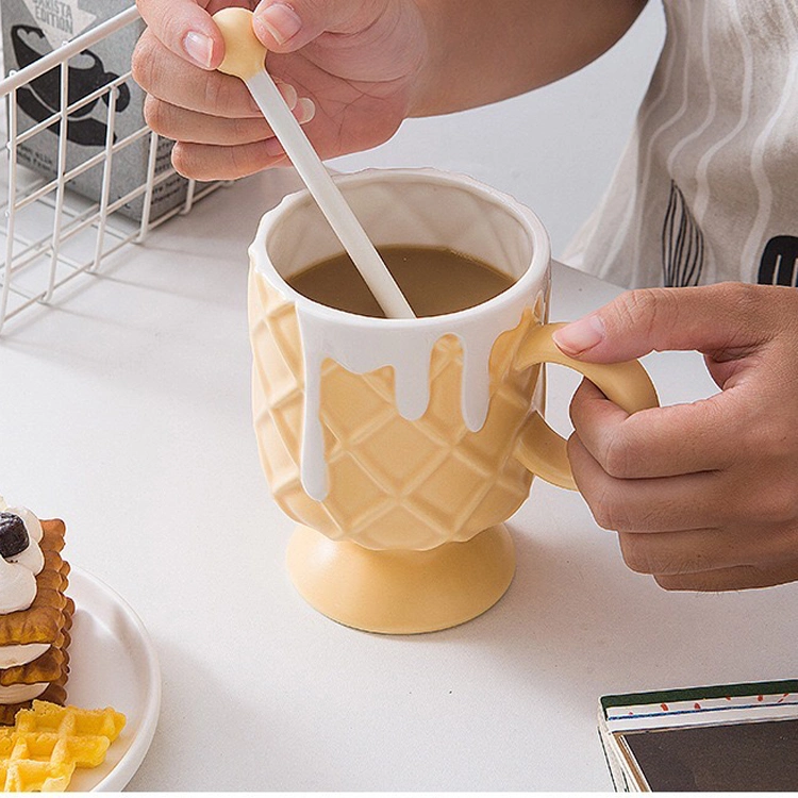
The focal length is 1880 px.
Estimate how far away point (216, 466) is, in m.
0.64
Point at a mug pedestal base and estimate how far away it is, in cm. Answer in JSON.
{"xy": [402, 580], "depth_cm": 57.9}
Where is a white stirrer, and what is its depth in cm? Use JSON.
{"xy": [304, 158], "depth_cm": 53.3}
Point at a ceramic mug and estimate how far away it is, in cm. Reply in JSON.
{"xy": [409, 405], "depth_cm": 52.2}
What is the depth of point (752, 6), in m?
0.70
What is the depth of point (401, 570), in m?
0.58
